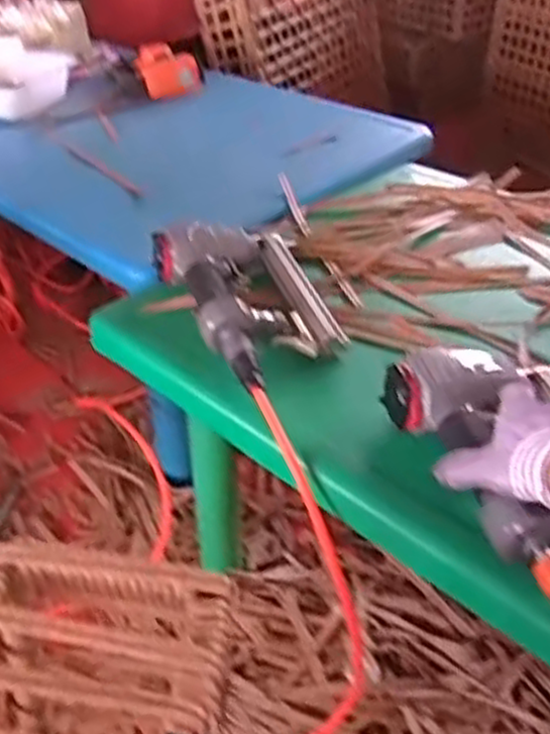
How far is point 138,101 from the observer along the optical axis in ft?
4.62

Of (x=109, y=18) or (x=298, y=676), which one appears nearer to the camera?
(x=298, y=676)

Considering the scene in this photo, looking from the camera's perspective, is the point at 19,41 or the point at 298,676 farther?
the point at 19,41

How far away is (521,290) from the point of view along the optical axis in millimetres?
881

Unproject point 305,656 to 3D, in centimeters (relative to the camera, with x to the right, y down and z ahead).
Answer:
(3.6, 37.5, 99.9)

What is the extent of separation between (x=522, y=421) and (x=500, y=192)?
24.78 inches

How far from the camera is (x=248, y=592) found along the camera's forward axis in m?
1.07

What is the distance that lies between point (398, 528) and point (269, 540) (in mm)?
613

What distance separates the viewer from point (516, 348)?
2.553ft

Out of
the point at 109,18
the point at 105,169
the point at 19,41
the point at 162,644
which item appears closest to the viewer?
the point at 162,644

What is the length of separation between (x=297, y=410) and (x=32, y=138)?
82.7cm

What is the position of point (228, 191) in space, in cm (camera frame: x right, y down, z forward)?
(-6.7, -24.2, 104.3)

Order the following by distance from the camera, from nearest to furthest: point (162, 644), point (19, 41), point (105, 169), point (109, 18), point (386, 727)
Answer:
point (162, 644), point (386, 727), point (105, 169), point (19, 41), point (109, 18)

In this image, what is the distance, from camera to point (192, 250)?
0.85m

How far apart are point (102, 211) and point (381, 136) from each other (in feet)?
1.51

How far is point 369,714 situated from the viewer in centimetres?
93.7

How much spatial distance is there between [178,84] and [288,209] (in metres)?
0.53

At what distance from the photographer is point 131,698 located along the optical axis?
0.34 m

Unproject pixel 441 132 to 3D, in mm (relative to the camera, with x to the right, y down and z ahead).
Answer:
(450, -647, 2147)

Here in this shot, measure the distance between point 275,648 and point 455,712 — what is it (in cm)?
23.2

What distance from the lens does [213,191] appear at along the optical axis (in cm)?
104.5

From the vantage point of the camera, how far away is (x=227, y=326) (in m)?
0.75

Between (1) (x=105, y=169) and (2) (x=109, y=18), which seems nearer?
(1) (x=105, y=169)
